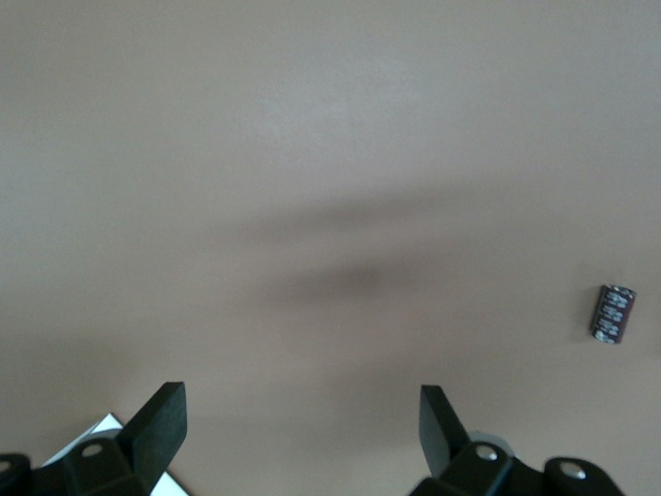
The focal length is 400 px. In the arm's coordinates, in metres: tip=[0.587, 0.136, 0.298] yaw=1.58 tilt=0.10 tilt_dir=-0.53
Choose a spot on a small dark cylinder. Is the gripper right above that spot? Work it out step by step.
Small dark cylinder: at (612, 313)
Spot straight below the gripper: (334, 249)
Gap right in the image ≈ 0.308 m
Gap up in the image ≈ -0.070 m
Image right, in the arm's axes = (cos(yaw), sin(yaw)) = (cos(1.58), sin(1.58)) = (-0.009, 1.000)
Image up, in the arm's axes = (-sin(yaw), cos(yaw)) = (-1.000, -0.009)
Move = gap right · image right + gap up · image up = 0.308 · (-0.009, 1.000) + (-0.070) · (-1.000, -0.009) = (0.067, 0.309) m
New position = tip + move = (0.587, 0.136) + (0.067, 0.309) = (0.654, 0.445) m
Length of the move = √(0.067² + 0.309²) = 0.316 m
Lined up (within 0.02 m)? 0.316 ≥ 0.02, so no
